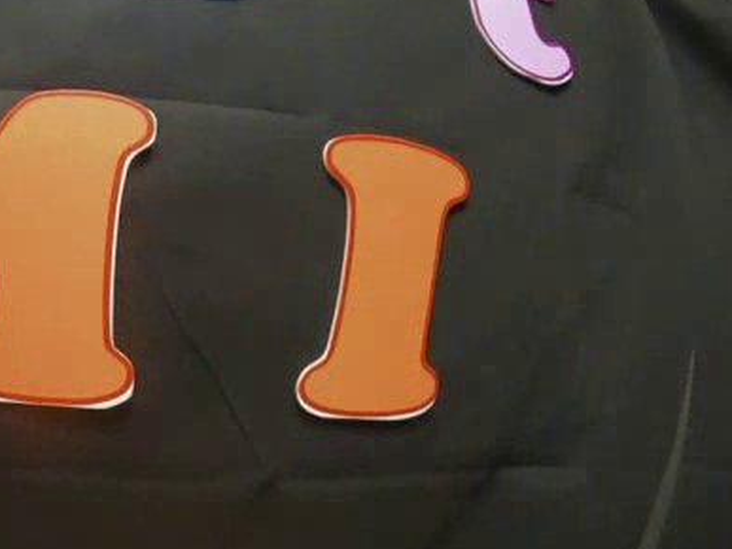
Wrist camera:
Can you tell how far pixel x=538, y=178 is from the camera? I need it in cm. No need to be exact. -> 68 centimetres
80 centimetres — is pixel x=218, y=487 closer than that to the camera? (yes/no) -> Yes
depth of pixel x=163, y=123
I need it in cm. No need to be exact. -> 49 centimetres
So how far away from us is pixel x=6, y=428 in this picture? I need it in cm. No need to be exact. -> 43 centimetres
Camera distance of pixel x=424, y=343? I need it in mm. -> 597 millimetres
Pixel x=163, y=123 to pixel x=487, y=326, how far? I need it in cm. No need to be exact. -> 38 centimetres
